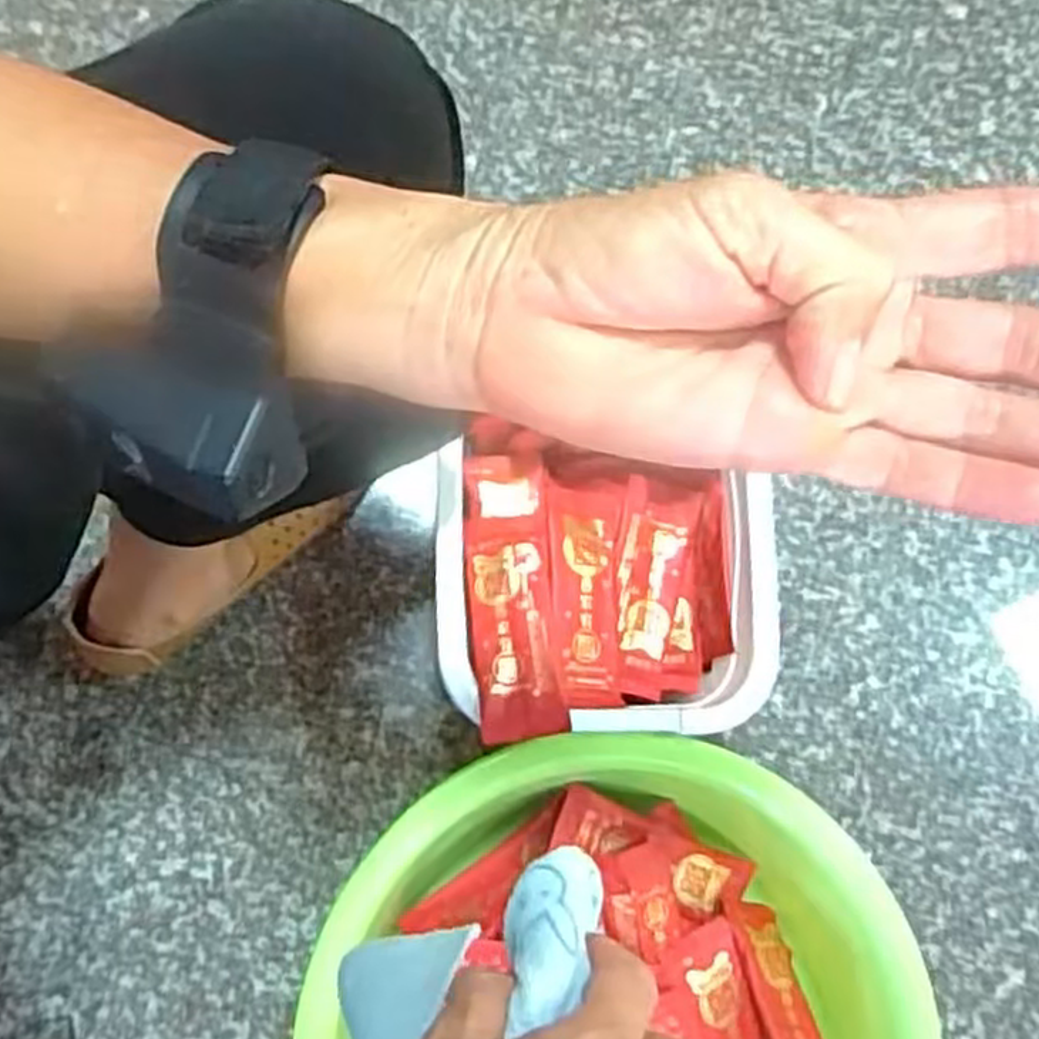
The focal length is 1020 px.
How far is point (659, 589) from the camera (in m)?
0.63
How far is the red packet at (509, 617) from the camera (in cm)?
59.4
